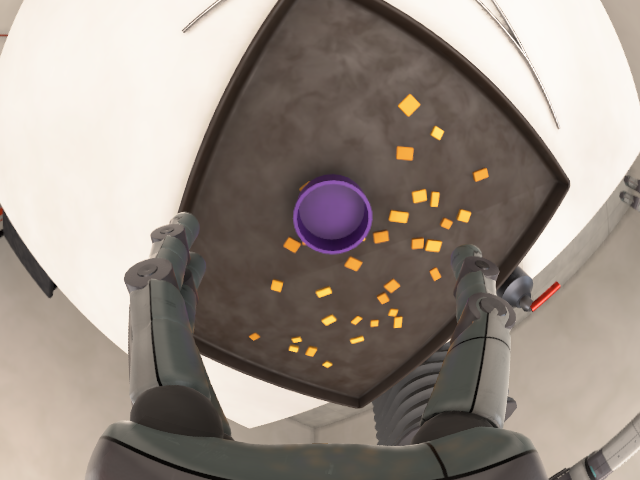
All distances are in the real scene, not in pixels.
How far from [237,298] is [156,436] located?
1.302 feet

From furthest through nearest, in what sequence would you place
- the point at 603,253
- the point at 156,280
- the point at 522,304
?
the point at 603,253 → the point at 522,304 → the point at 156,280

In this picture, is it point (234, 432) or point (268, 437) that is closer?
point (234, 432)

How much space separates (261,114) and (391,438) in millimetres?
759

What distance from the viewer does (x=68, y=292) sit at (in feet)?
1.451

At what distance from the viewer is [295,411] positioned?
577 mm

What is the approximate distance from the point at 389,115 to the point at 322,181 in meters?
0.116

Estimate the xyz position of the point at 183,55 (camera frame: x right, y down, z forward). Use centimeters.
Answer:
(-17.8, -24.0, 24.4)

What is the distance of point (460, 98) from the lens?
0.850ft

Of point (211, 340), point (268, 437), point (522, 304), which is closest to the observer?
point (522, 304)

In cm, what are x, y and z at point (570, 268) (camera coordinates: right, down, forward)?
(179.0, 20.4, 122.7)

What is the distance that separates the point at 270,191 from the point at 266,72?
0.493 ft

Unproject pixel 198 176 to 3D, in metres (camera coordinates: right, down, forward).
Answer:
(-0.155, -0.081, 0.299)

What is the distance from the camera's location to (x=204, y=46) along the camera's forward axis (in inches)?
9.49

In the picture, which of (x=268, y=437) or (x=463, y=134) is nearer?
(x=463, y=134)

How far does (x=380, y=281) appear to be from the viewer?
378 millimetres

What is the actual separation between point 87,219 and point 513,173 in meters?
0.726

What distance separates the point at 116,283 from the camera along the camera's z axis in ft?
1.350

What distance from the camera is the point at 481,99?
10.08 inches

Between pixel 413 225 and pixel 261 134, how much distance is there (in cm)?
23.0

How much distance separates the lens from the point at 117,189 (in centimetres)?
32.6

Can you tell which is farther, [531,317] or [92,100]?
[531,317]

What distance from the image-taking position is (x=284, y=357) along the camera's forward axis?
1.519ft
